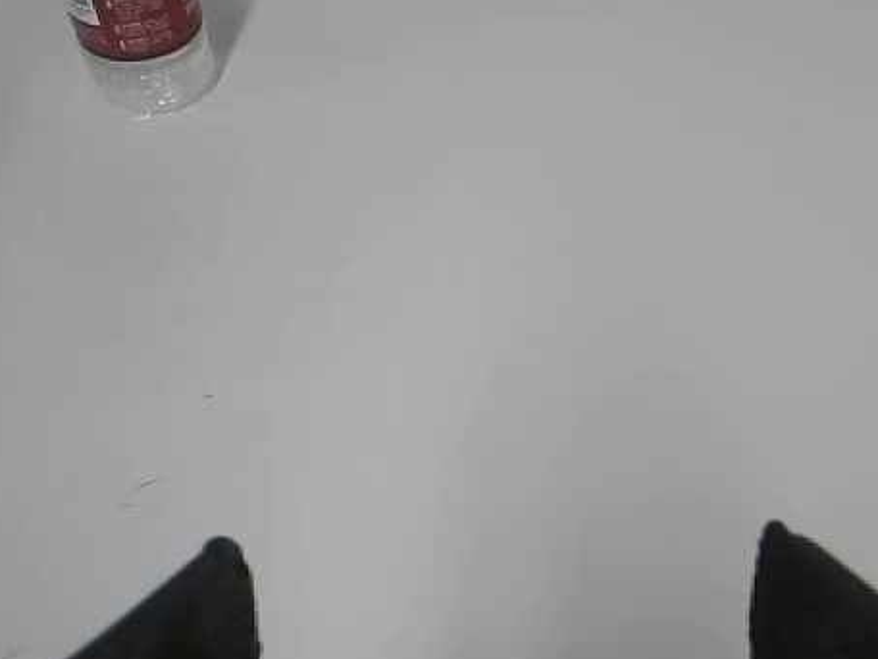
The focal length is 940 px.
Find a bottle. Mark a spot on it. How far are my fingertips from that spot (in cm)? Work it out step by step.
Where the fingertips would meet: pixel (505, 604), depth ≈ 12.1 cm
Bottle: pixel (139, 27), depth ≈ 46.9 cm
Forward = object depth - fingertip depth = 46.9 - 12.1 = 34.8 cm
Right of the fingertips ≈ -18.3 cm
Down from the fingertips ≈ -21.2 cm
Distance = √(forward² + right² + down²) = √(34.8² + (-18.3)² + (-21.2)²) = 44.7 cm
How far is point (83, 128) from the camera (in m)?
0.501
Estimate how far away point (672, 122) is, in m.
0.528
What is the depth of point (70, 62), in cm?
53.1
